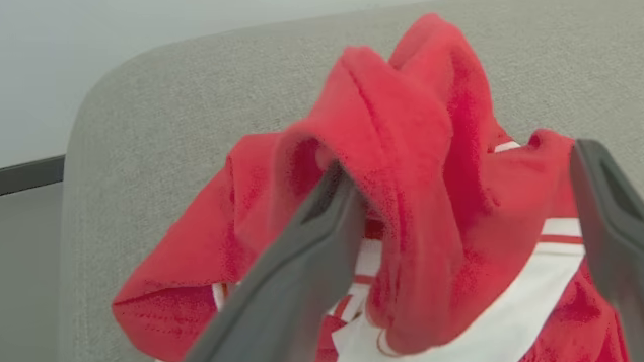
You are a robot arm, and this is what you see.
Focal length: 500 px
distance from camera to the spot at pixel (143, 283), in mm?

205 mm.

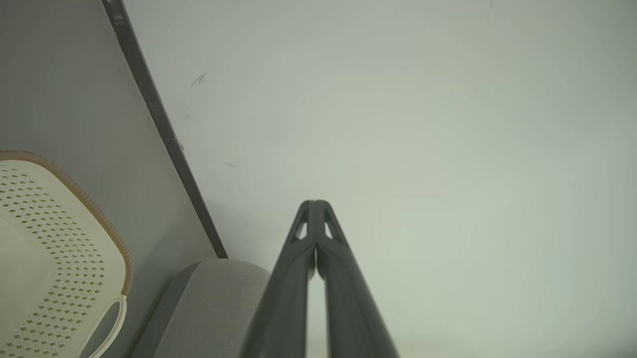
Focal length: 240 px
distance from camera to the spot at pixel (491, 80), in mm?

367 mm.

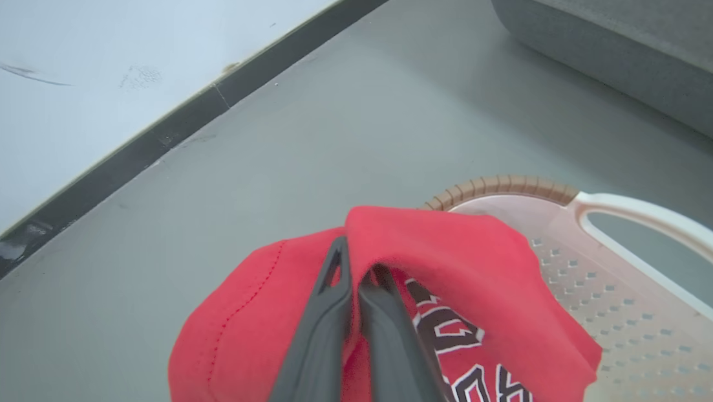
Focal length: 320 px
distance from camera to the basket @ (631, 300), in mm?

188 mm.

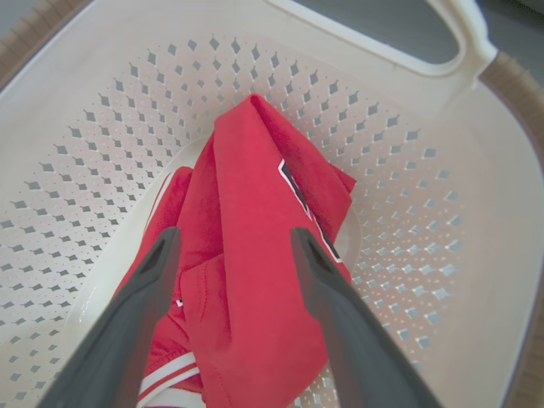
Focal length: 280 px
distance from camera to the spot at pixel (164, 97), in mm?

209 mm.

